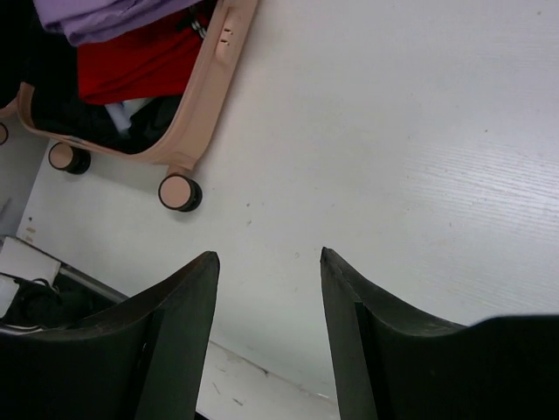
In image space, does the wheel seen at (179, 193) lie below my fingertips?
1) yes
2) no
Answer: 2
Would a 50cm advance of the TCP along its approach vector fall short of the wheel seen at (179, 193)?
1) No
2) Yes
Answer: 1
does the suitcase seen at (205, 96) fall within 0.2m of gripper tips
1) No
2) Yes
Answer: 1
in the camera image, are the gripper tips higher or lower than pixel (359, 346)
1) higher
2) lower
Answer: 1
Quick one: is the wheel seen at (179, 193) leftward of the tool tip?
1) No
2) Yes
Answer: 2
